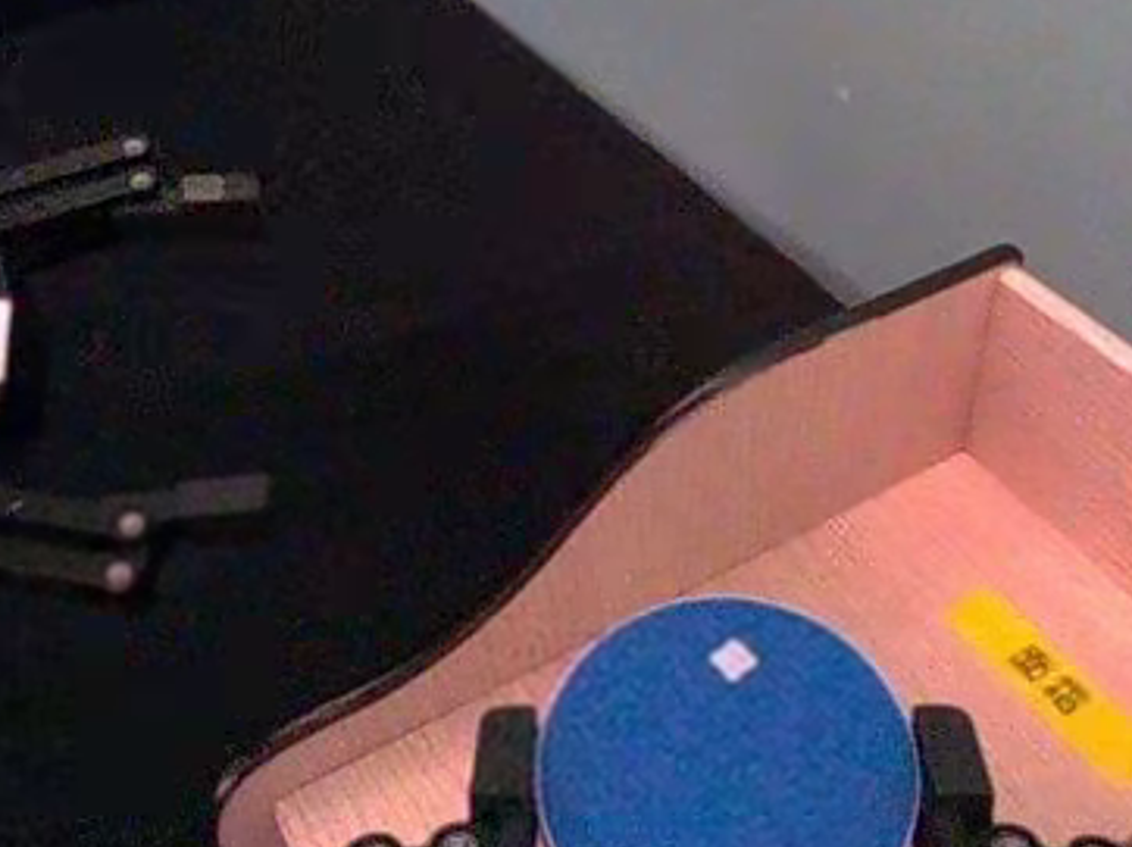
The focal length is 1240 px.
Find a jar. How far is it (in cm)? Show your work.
Location: (730, 782)
Edge pixels: (542, 778), (917, 778)
Span in pixels = 917 - 542 = 375 px
Actual span ≈ 4.6 cm
Depth = focal length × actual span / span in pixels = 1240 × 4.6 / 375 = 15.2 cm
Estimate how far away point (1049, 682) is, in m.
0.25
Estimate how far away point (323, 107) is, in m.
0.60
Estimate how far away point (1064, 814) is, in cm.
22.4
